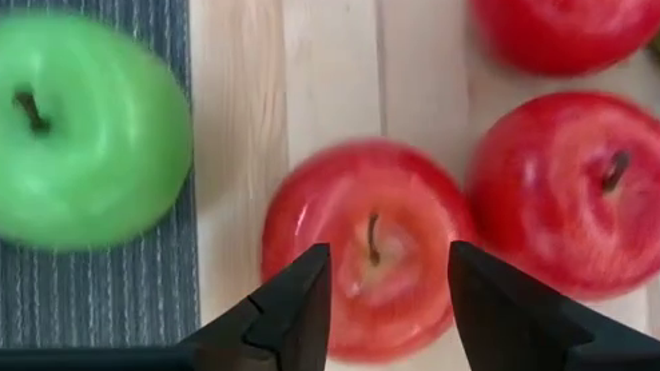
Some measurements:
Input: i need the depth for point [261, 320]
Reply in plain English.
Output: From the lens, point [261, 320] is about 66 millimeters away.
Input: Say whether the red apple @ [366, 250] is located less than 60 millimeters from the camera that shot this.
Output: no
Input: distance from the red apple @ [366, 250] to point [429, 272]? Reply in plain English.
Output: The segment joining the red apple @ [366, 250] and point [429, 272] has a length of 21 millimeters.
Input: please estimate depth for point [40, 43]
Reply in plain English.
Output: The photo places point [40, 43] at a depth of 133 millimeters.
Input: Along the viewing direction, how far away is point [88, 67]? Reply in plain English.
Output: Point [88, 67] lies at roughly 134 millimeters from the camera.
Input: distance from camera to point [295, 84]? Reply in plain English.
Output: The distance from the camera to point [295, 84] is 203 millimeters.
